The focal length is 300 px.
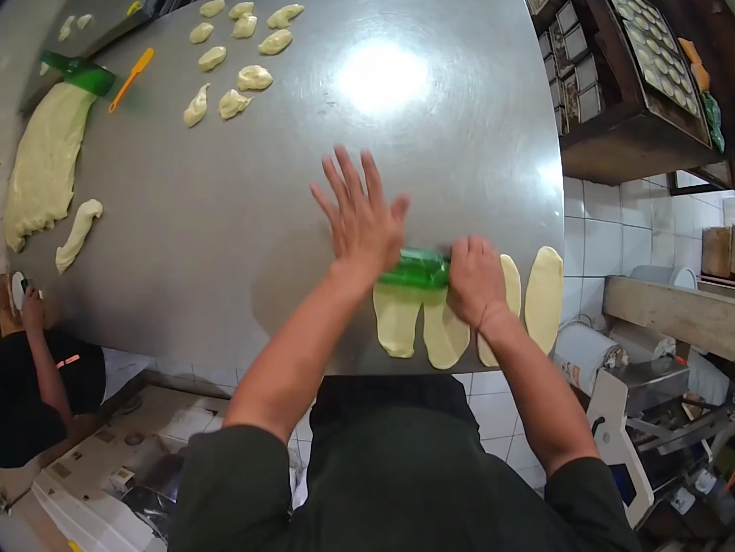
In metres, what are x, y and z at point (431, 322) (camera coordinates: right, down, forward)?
(0.107, 0.077, 0.495)

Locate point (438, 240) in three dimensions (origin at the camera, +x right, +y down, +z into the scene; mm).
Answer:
(117, -58, 488)

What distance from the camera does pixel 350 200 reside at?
15.47 inches

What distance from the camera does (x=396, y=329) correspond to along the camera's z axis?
1.616 feet

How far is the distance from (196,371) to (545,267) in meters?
1.28

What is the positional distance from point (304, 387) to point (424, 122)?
1.458ft

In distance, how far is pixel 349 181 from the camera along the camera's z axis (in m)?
0.39

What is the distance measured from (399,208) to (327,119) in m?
0.22

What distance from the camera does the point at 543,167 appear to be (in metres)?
0.46

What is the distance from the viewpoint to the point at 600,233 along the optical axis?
1.25 metres

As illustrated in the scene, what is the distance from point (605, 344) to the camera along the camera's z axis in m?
0.99

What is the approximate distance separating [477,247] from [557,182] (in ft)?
0.74

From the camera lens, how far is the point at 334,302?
36.6 cm

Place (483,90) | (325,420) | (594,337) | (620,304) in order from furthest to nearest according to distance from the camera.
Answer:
(620,304) → (594,337) → (325,420) → (483,90)

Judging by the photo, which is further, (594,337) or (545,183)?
(594,337)

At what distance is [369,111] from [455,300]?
1.123 feet

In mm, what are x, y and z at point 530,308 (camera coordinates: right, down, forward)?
(287, 58, 479)

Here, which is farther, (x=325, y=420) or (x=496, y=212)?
(x=325, y=420)

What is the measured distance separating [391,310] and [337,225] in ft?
0.56

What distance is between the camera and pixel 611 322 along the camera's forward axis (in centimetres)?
126.9

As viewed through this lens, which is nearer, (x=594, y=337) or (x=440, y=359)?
(x=440, y=359)

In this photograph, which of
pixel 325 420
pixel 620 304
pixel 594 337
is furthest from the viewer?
pixel 620 304

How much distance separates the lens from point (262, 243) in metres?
0.51
